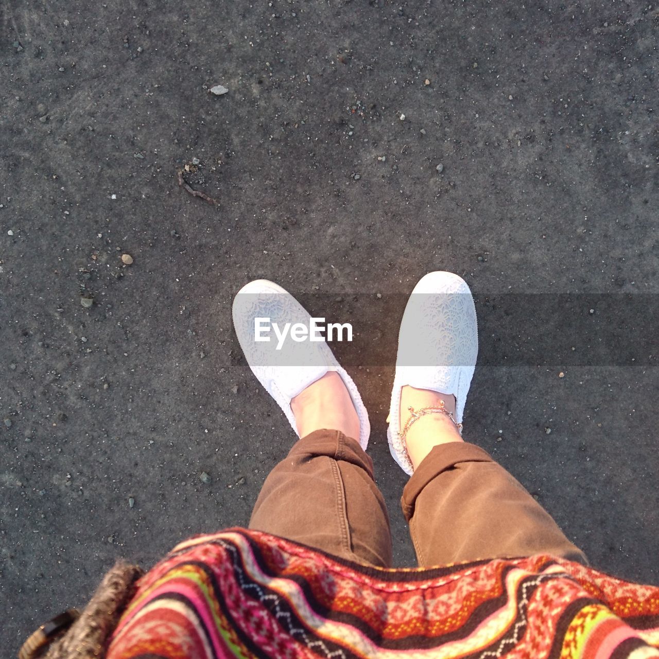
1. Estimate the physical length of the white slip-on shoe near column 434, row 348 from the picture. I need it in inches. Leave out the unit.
10.0
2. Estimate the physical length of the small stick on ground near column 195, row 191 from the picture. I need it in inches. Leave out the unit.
2.4
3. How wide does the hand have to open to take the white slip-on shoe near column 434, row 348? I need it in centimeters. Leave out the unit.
9.9
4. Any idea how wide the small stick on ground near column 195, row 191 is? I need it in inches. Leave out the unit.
0.3
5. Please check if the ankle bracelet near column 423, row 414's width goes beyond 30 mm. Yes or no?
yes
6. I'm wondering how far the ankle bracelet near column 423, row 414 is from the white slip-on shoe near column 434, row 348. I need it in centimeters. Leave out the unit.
8.4
